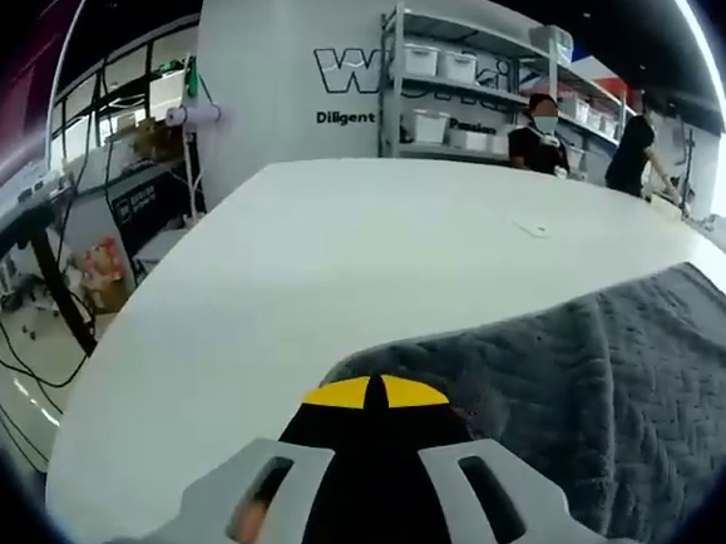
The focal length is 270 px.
Find the real distance, not the image one, between the point at (212, 179) and the point at (257, 87).
A) 94.8 centimeters
B) 164.1 centimeters
Answer: A
which one closer to camera, the point at (257, 87) or the point at (363, 263)?
A) the point at (257, 87)
B) the point at (363, 263)
Answer: B
Depth estimate for the point at (336, 400), please.
A) 8.7 centimeters
B) 18.0 centimeters
Answer: A
What's the camera depth reading for the point at (212, 179)?
A) 103.4 centimeters
B) 209.9 centimeters
Answer: B
i need the depth for the point at (497, 118)
A) 314.7 centimeters
B) 440.8 centimeters
C) 224.7 centimeters
D) 160.4 centimeters
Answer: C
I'd like to know which is nearer the camera: the point at (475, 415) or the point at (439, 233).
A) the point at (439, 233)
B) the point at (475, 415)
Answer: B
